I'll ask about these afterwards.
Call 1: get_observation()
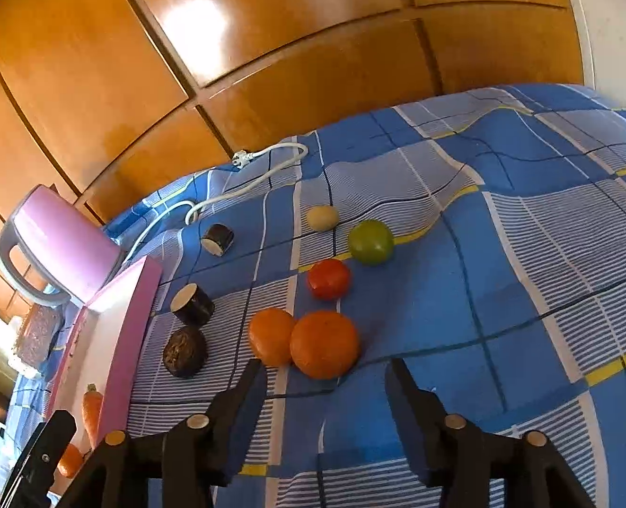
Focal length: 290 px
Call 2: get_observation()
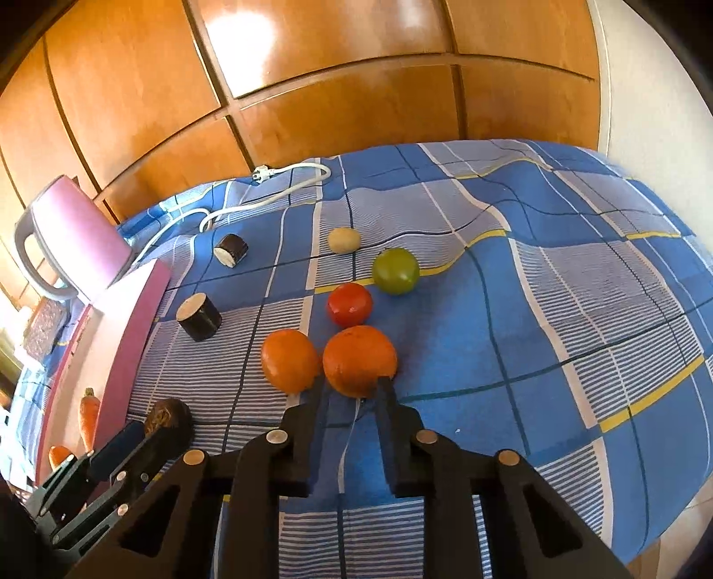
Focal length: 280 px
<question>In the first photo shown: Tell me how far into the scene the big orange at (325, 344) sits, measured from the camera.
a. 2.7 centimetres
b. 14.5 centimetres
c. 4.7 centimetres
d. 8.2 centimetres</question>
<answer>b</answer>
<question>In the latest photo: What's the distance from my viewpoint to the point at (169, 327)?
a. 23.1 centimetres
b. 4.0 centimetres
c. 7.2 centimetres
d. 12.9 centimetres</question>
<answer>a</answer>
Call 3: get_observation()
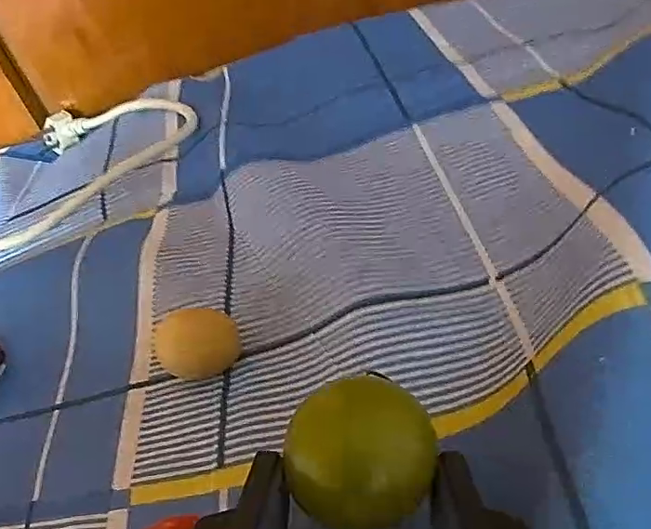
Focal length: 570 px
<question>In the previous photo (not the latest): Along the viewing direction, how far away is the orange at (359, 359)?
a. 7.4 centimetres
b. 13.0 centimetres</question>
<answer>b</answer>
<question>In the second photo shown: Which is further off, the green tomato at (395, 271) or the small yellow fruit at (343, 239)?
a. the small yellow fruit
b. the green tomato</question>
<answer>a</answer>
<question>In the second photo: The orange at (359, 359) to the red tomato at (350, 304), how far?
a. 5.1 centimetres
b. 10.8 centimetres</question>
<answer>a</answer>
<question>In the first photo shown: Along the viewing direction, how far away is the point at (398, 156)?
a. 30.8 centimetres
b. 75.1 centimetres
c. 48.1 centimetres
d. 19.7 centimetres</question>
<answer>a</answer>
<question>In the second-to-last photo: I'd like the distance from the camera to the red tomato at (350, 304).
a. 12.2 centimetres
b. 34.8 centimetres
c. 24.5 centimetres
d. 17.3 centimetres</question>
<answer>d</answer>
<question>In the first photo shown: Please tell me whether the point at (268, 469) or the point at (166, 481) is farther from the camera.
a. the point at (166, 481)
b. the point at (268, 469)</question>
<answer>b</answer>
